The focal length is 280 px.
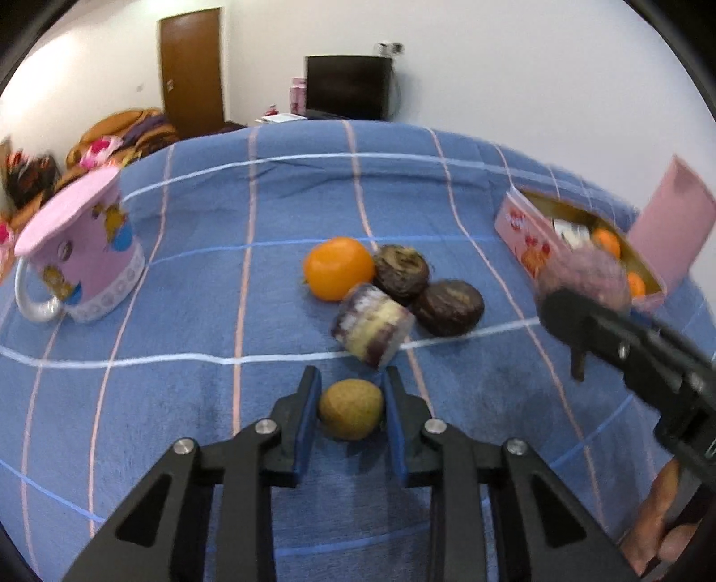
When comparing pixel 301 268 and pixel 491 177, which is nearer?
pixel 301 268

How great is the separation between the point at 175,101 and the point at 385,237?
13.560ft

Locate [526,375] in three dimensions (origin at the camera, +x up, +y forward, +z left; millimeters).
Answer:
(-41, 135, -105)

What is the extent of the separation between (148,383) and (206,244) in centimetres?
11.5

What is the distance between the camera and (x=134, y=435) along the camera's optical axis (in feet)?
0.300

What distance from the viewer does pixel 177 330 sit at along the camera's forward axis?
0.135 m

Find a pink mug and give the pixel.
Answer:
[78, 259]

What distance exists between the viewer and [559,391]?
12.7cm

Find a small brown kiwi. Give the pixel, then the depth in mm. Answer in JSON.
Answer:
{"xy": [351, 408], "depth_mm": 98}

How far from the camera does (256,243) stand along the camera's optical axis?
0.187m

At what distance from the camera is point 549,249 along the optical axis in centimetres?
16.8

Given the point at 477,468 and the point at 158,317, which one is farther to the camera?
the point at 158,317

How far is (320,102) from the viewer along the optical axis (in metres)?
1.461

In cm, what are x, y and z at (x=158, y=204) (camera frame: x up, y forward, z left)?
(9.5, 19.7, 17.9)

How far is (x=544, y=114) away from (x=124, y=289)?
1.348m

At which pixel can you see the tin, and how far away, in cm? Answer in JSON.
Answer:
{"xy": [528, 237], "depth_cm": 19.1}

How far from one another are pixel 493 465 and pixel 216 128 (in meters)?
4.460

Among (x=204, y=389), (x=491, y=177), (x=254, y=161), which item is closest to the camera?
(x=204, y=389)

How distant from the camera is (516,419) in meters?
0.117

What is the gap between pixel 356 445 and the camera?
108 mm
